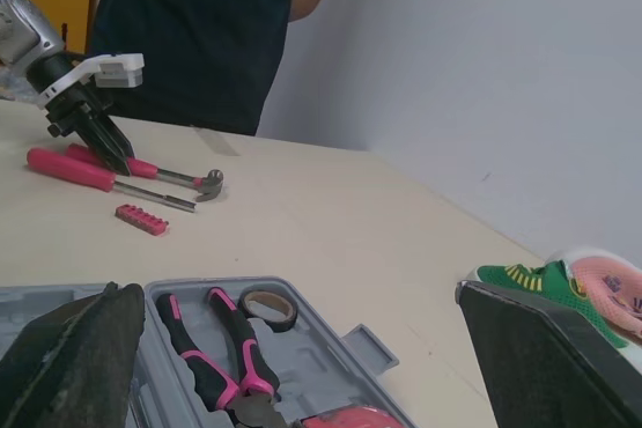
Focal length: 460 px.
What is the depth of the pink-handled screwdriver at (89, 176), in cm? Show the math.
True span ≈ 16.6 cm
Edge pixels: (28, 156), (194, 211)
Span in pixels = √((194 − 28)² + (211 − 156)²) = 175 px
Distance from the camera = focal length × true span ÷ span in pixels = 460 × 16.6 ÷ 175 = 43.6 cm
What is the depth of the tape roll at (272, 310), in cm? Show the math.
True span ≈ 4.3 cm
Edge pixels: (243, 295), (294, 322)
Span in pixels = √((294 − 243)² + (322 − 295)²) = 58 px
Distance from the camera = focal length × true span ÷ span in pixels = 460 × 4.3 ÷ 58 = 34.1 cm
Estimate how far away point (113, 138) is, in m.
0.496
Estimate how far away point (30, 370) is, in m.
0.061
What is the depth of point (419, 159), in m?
0.870
